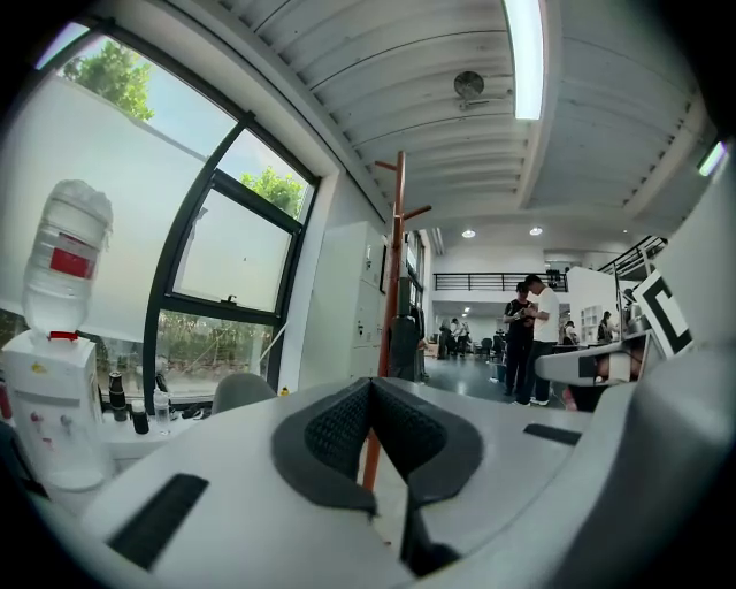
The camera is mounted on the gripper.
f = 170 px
Need depth of the stand seen at 397,254 from the camera. (in feet) Number only. 1.5
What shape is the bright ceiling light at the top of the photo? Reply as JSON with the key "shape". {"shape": "long rectangle"}
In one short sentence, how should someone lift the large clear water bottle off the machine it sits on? Grip it firmly with both hands and turn it upright quickly as it comes off, so that any water left inside doesn't spill.
Depth check: which is nearer the camera, the spot at pixel 442,201 or the spot at pixel 309,372? spot at pixel 309,372
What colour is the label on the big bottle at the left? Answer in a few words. Red and white
